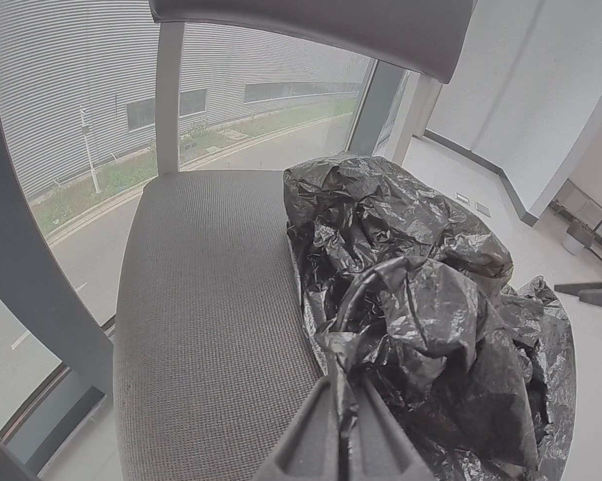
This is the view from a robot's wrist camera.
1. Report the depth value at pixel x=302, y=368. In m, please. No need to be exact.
About 0.15 meters from the camera.
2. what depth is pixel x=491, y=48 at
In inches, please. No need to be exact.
68 inches from the camera.
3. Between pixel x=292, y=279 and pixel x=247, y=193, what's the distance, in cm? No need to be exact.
I'd say 13 centimeters.
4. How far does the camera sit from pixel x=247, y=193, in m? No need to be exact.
About 0.28 meters from the camera.
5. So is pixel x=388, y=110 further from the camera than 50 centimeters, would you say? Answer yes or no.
yes
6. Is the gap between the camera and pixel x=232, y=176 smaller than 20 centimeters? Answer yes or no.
no
